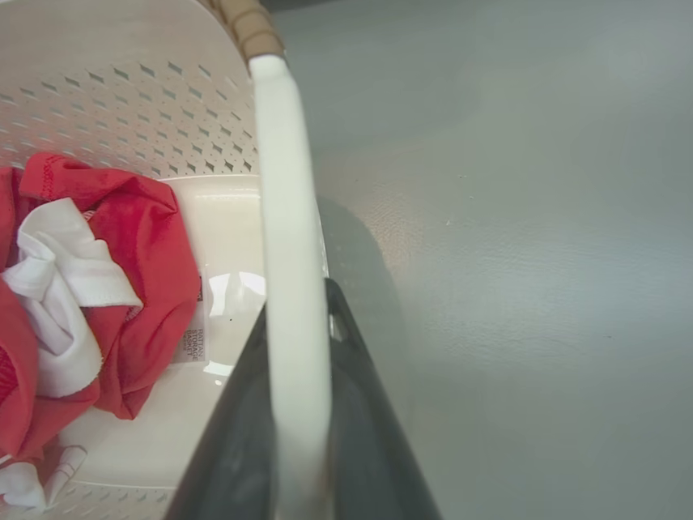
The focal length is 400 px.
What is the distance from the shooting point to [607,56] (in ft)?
0.804

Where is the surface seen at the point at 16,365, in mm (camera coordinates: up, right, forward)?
(-46, -143, 161)

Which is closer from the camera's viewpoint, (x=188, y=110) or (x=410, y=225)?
(x=188, y=110)

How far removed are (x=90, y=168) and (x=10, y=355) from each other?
11.1 cm

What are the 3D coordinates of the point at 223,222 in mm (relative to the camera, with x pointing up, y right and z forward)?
(24, -77, 250)

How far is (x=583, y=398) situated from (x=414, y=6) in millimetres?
262

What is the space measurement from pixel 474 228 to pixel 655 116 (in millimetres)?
115

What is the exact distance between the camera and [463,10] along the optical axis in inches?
10.44

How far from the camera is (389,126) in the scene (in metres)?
0.269

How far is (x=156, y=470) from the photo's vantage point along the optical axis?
0.752 feet

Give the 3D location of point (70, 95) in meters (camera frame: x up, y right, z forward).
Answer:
(0.076, -0.127, 0.179)

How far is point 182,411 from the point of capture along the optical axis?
0.779 feet

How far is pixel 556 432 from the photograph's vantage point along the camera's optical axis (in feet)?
0.741

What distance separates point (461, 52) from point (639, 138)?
115 millimetres

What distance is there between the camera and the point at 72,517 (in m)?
0.200

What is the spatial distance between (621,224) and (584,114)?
0.067 metres

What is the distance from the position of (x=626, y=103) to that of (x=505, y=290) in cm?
12.6

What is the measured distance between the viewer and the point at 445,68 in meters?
0.265

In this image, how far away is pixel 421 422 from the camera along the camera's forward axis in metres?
0.239

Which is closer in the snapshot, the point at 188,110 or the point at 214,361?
the point at 188,110
